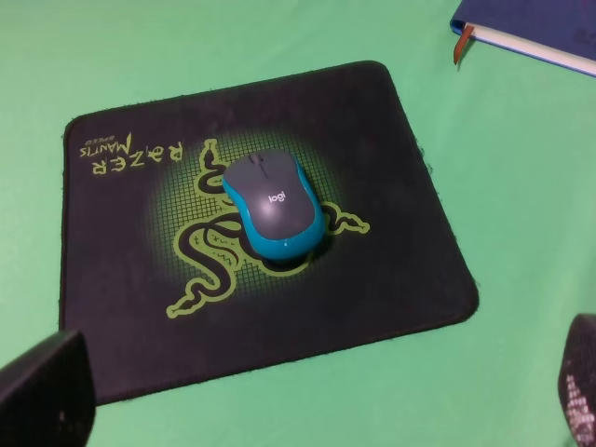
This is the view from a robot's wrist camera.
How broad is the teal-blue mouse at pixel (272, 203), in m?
0.050 m
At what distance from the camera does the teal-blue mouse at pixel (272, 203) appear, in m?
0.362 m
